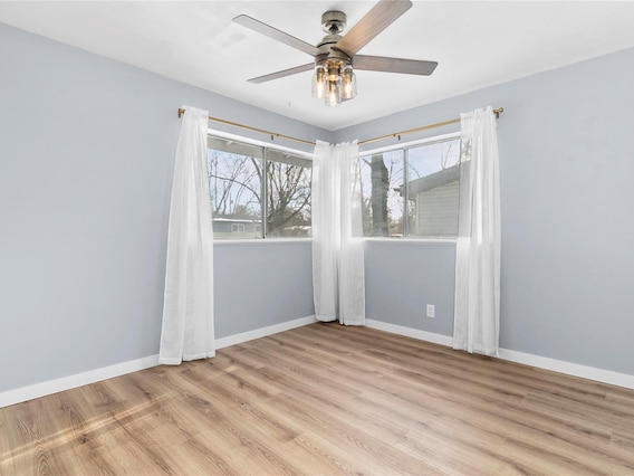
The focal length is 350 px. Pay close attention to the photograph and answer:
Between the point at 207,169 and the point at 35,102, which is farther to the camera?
the point at 207,169

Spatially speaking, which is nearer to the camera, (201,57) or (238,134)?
(201,57)

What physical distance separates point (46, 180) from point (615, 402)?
13.3 feet

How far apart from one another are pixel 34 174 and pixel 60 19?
100 centimetres

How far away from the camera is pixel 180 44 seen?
2.49 metres

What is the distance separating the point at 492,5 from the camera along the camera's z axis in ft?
6.71

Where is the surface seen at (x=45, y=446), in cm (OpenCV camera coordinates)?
(-141, 108, 185)

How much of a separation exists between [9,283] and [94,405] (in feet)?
3.14

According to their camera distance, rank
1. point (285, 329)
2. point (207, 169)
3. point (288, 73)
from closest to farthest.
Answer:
point (288, 73)
point (207, 169)
point (285, 329)

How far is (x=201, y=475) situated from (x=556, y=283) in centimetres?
282

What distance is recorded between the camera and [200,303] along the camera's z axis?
3.07 m

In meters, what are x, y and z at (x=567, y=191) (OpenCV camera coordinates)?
(1.97, -0.36, 2.75)

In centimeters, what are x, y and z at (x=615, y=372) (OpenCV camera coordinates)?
(216, 97, 253)

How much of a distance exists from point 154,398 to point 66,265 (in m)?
1.12

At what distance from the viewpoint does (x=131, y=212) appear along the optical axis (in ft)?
9.27

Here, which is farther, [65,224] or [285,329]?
[285,329]

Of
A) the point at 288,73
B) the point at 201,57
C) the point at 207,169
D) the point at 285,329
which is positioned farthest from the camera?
the point at 285,329

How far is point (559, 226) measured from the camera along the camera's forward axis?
279 centimetres

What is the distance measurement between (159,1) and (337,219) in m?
2.79

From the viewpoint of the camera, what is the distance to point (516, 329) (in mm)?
3015

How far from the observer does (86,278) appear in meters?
2.60

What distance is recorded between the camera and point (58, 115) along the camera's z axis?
248 cm

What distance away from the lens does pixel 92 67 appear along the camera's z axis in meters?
2.62
